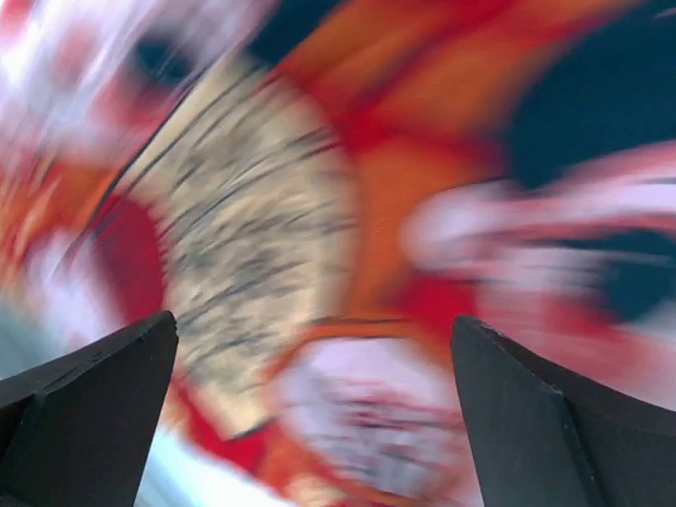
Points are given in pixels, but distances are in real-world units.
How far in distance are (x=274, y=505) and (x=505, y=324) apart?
0.637 ft

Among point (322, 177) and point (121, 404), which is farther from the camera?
point (322, 177)

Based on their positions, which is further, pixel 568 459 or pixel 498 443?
pixel 498 443

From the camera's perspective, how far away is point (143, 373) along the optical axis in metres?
0.12

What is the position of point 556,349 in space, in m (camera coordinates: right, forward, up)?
(0.094, 0.215, -0.042)

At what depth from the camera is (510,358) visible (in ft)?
0.34

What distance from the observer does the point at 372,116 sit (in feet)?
0.77

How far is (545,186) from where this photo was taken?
20.9 cm

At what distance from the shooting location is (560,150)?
0.20 metres

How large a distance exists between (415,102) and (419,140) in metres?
0.02

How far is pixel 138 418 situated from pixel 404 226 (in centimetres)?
14.9

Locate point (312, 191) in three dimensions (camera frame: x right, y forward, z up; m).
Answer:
(-0.014, 0.253, 0.032)

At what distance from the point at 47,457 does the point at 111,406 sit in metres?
0.02

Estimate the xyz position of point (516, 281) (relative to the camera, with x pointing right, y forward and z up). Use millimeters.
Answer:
(78, 218, -12)

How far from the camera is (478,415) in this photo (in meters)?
0.12

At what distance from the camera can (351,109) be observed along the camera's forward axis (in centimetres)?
23.9

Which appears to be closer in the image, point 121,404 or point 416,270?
point 121,404

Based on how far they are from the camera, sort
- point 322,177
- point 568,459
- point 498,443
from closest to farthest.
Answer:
point 568,459 < point 498,443 < point 322,177

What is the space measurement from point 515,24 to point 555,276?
10.6 centimetres

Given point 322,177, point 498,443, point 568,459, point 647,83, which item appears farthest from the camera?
point 322,177

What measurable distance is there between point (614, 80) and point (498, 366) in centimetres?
14.8

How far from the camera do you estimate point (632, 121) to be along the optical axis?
196mm

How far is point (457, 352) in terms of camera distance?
0.474 feet
